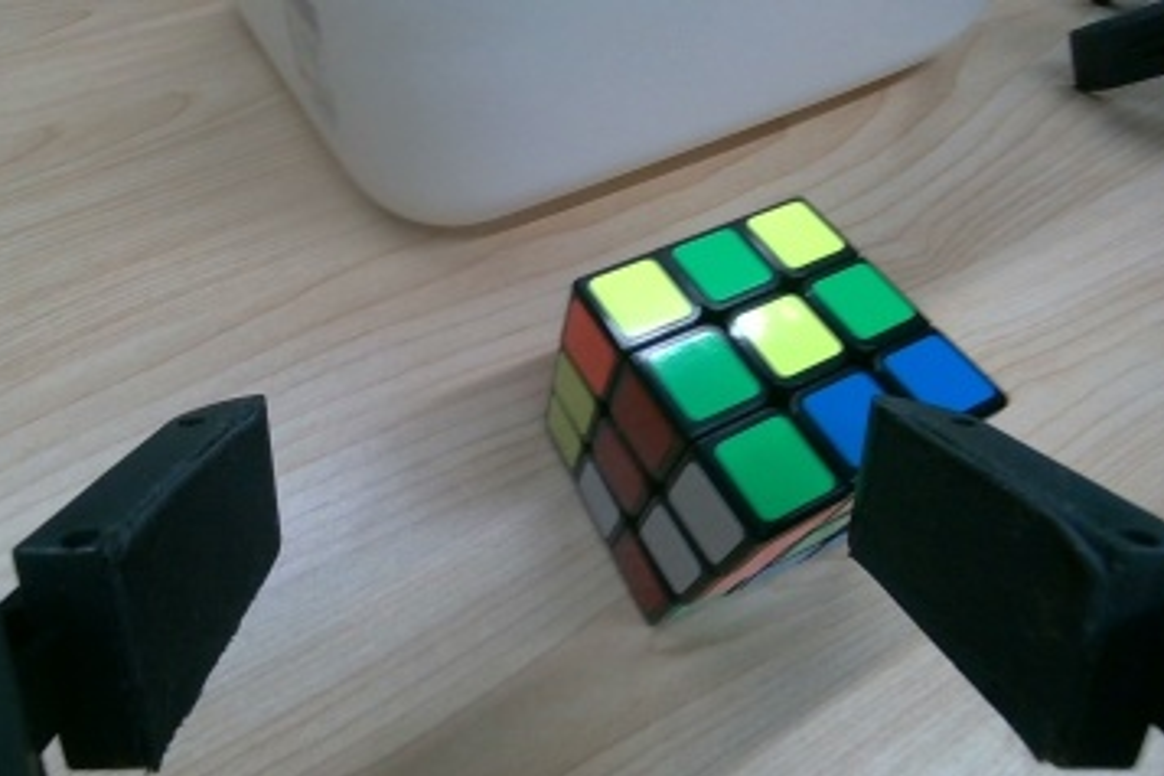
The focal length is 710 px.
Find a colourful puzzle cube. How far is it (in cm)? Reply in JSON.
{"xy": [741, 334], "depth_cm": 12.5}
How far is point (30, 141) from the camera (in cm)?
22.0
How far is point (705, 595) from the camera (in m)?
0.131
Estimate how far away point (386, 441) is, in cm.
17.3
